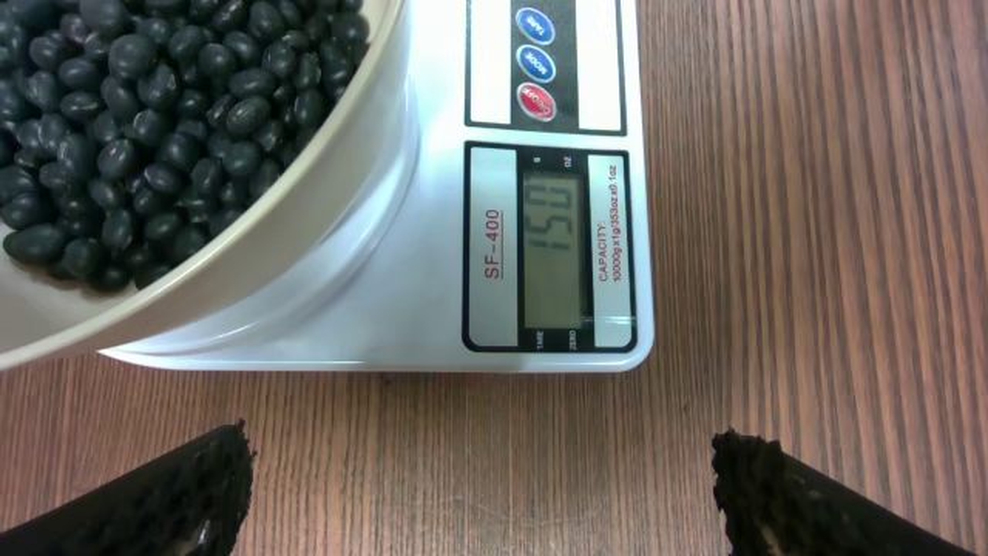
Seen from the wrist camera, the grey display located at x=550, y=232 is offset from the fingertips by 1.8cm to the right.
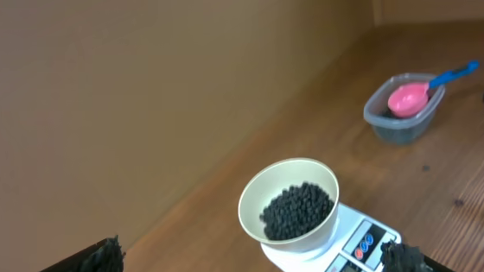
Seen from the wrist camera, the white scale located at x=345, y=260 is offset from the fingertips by 12.9cm to the right.
